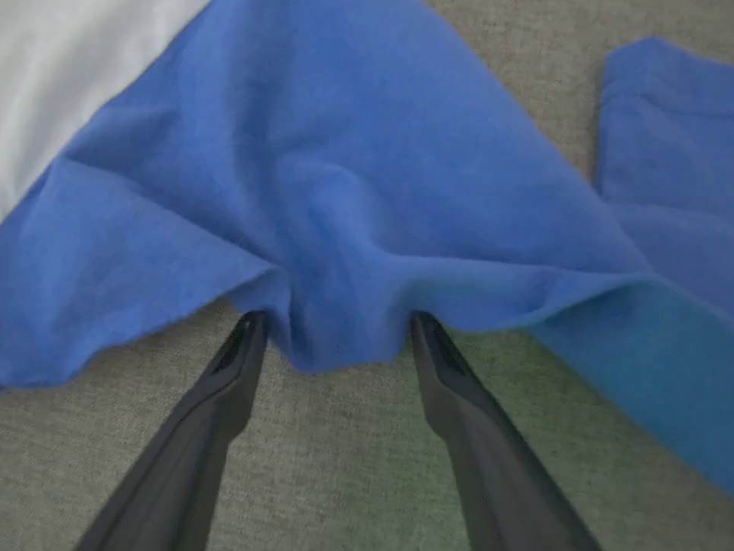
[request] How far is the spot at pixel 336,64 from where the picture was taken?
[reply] Its depth is about 11.3 centimetres.
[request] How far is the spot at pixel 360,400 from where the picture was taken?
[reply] Its depth is about 10.7 centimetres.
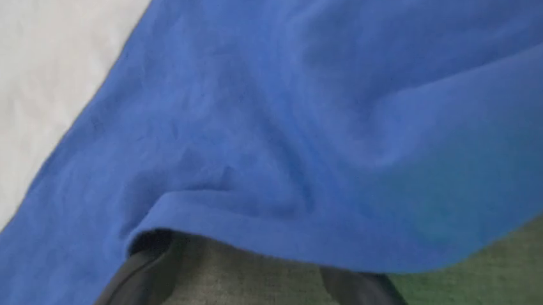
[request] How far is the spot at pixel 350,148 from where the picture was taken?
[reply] Its depth is about 8.0 centimetres.
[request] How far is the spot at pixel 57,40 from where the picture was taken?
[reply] Its depth is about 12.6 centimetres.
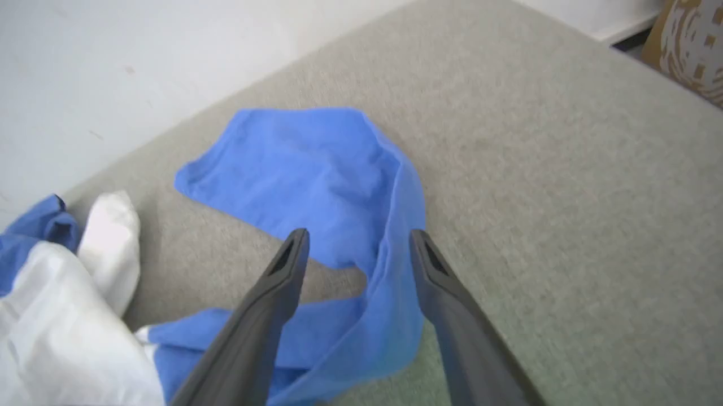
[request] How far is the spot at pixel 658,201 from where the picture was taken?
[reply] Its depth is about 12.6 centimetres.
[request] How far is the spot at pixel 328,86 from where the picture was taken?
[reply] Its depth is about 25.1 centimetres.
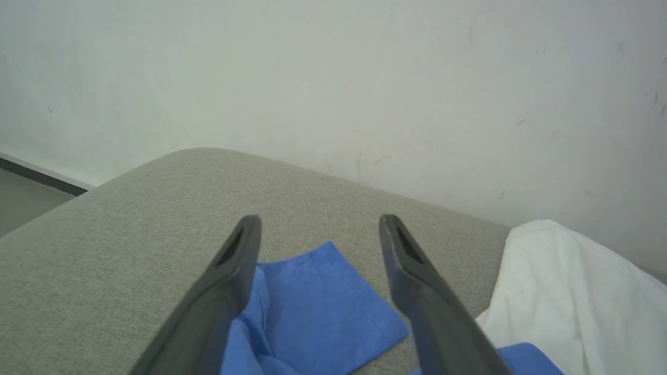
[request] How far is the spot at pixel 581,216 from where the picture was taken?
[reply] Its depth is about 52.7 centimetres.
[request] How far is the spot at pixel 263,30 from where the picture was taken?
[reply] Its depth is about 53.8 centimetres.
